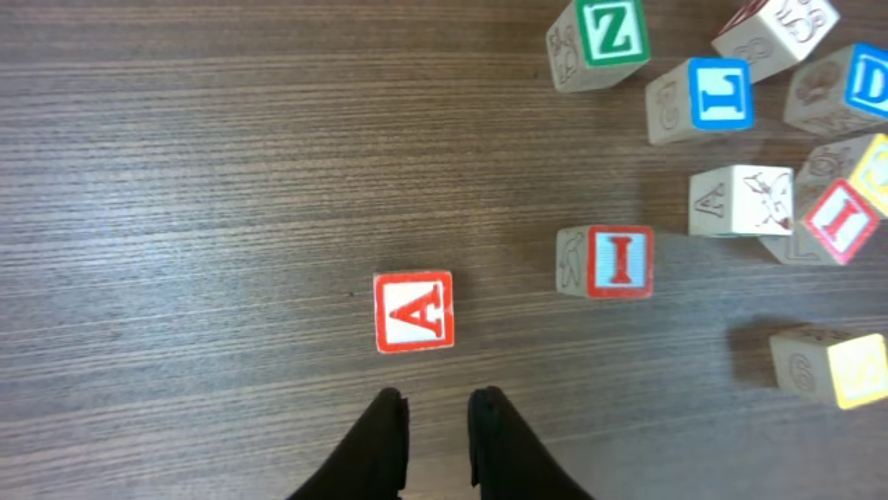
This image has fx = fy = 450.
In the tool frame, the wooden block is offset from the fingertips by 13.0 cm right, 0.6 cm up and 11.4 cm forward.
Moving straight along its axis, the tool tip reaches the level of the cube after 7.3 cm.
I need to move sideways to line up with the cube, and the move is 1.1 cm left.
